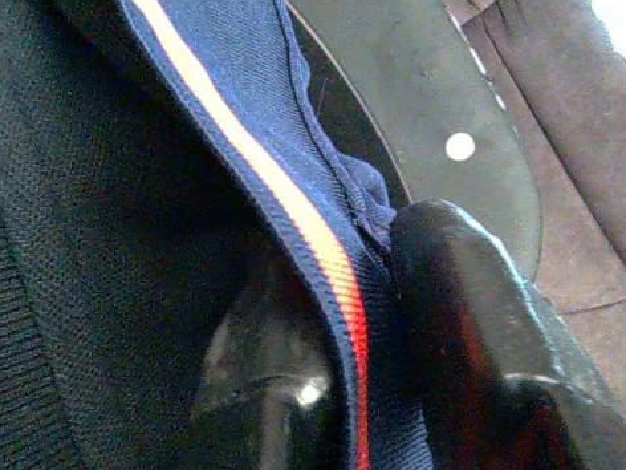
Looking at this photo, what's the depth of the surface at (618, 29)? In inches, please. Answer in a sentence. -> The depth of the surface at (618, 29) is 39.6 in.
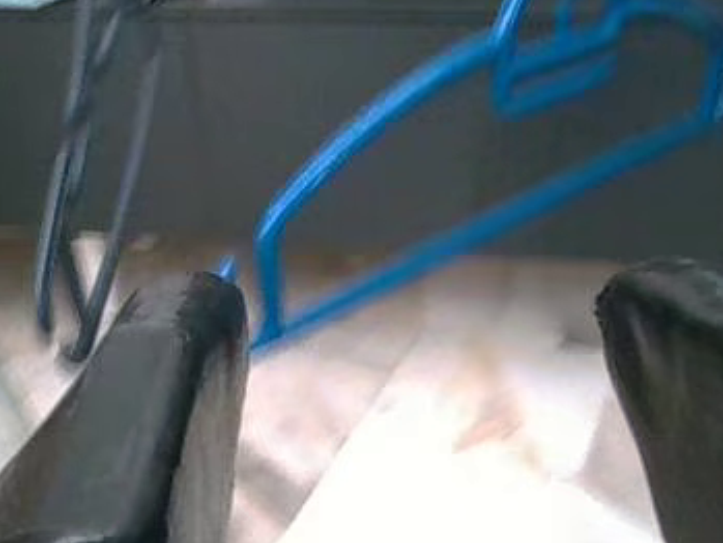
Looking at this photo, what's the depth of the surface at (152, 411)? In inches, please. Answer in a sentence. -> The depth of the surface at (152, 411) is 2.5 in.
